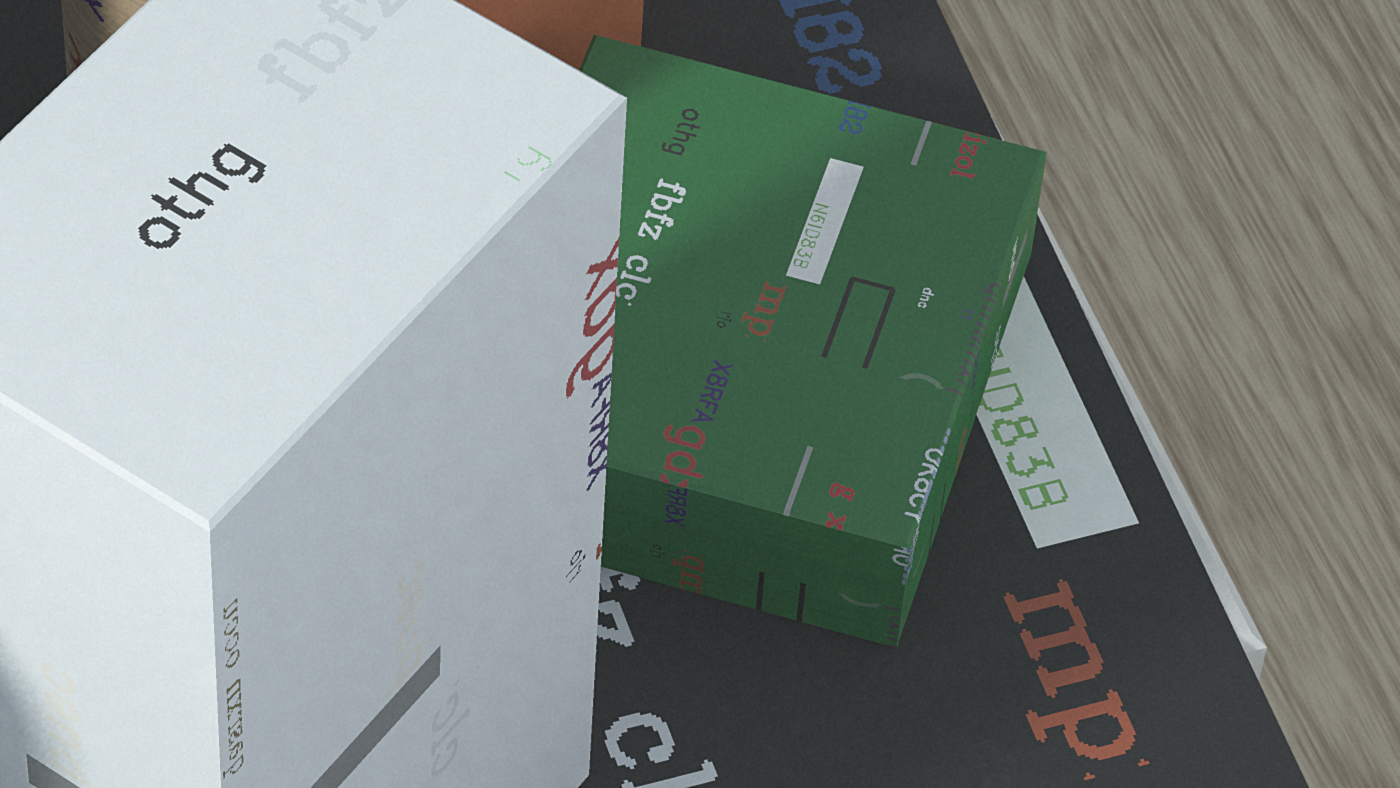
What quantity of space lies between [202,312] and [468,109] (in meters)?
0.048

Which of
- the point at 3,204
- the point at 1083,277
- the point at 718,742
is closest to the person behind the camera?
the point at 3,204

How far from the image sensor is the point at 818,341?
32.96 inches

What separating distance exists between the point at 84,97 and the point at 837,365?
18.4 cm

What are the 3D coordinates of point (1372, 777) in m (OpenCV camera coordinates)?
(0.233, 0.133, 1.831)

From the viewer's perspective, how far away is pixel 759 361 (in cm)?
83.4

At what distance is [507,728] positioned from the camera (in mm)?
775

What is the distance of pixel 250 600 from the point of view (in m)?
0.667

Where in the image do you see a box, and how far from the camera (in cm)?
[798, 335], 83.8 cm

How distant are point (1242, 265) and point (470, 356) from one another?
1.300 meters

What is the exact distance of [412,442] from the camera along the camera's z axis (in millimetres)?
687

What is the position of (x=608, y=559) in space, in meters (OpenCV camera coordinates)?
(-0.015, 0.026, 0.840)

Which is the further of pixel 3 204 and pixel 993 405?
pixel 993 405

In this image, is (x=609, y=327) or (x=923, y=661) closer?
(x=609, y=327)

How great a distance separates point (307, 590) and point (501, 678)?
85 millimetres

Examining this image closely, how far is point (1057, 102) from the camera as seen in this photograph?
2012mm

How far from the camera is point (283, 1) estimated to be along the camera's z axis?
2.286ft

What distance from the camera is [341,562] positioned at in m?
0.687
